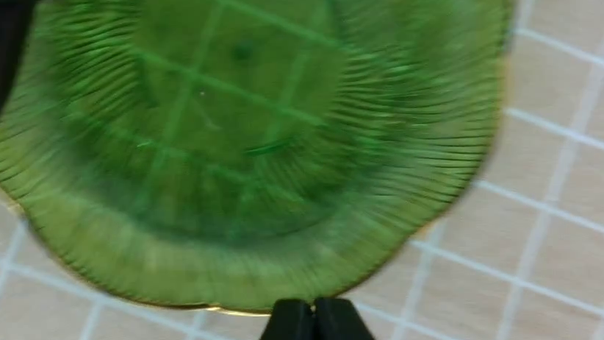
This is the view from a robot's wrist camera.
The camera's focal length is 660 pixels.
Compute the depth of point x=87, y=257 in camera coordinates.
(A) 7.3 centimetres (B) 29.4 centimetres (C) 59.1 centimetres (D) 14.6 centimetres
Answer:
(B)
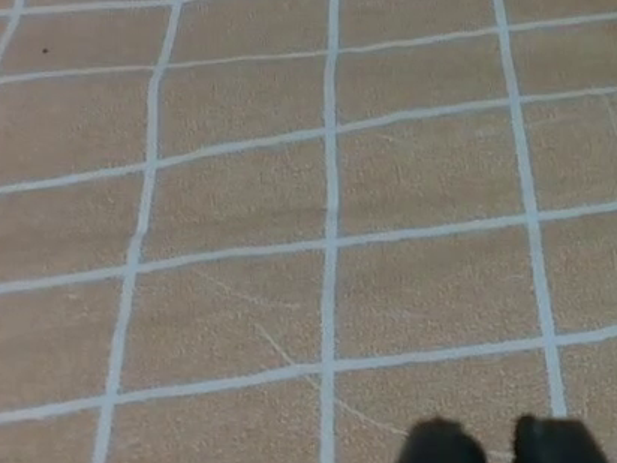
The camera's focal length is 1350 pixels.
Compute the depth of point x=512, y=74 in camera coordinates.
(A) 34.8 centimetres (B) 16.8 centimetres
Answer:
(A)
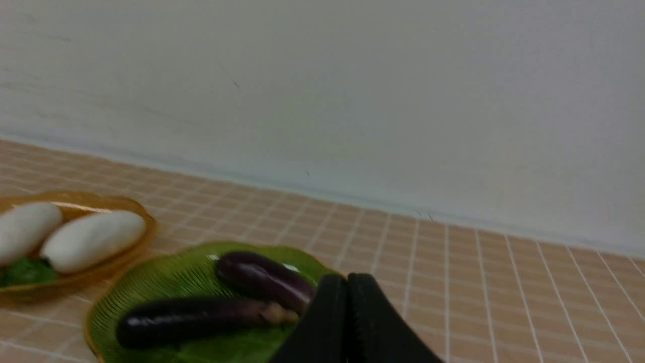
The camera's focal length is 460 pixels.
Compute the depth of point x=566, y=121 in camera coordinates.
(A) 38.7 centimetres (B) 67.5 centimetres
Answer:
(B)
